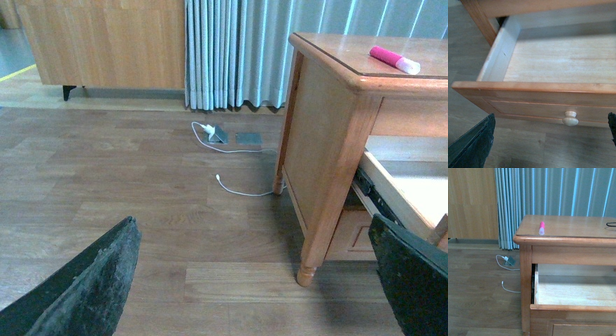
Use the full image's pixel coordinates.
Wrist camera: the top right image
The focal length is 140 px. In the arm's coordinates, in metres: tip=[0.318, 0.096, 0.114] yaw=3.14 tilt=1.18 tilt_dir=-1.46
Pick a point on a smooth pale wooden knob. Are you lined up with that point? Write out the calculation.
Smooth pale wooden knob: pixel (570, 118)
Where the gripper would land if lowered vertically: (566, 157)
Error right in the image ≈ 0.015 m
Error up in the image ≈ 0.047 m
Image right, in the arm's axes = (cos(yaw), sin(yaw)) = (cos(3.14), sin(3.14)) = (-1.000, 0.002)
Image up, in the arm's axes = (-sin(yaw), cos(yaw)) = (-0.002, -1.000)
Move = error right × image right + error up × image up = 0.015 × (-1.000, 0.002) + 0.047 × (-0.002, -1.000) = (-0.015, -0.047) m
Goal = tip + move = (0.318, 0.096) + (-0.015, -0.047) = (0.303, 0.049) m
Length of the move = √((-0.015)² + (-0.047)²) = 0.049 m
Lined up (within 0.02 m)? 0.049 ≥ 0.02, so no
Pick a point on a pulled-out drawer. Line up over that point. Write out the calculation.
Pulled-out drawer: pixel (572, 62)
Where the gripper would land if lowered vertically: (566, 157)
Error right in the image ≈ 0.038 m
Error up in the image ≈ 0.197 m
Image right, in the arm's axes = (cos(yaw), sin(yaw)) = (cos(3.14), sin(3.14)) = (-1.000, 0.002)
Image up, in the arm's axes = (-sin(yaw), cos(yaw)) = (-0.002, -1.000)
Move = error right × image right + error up × image up = 0.038 × (-1.000, 0.002) + 0.197 × (-0.002, -1.000) = (-0.038, -0.197) m
Goal = tip + move = (0.318, 0.096) + (-0.038, -0.197) = (0.280, -0.101) m
Length of the move = √((-0.038)² + (-0.197)²) = 0.201 m
Lined up already (within 0.02 m)? 0.201 ≥ 0.02, so no
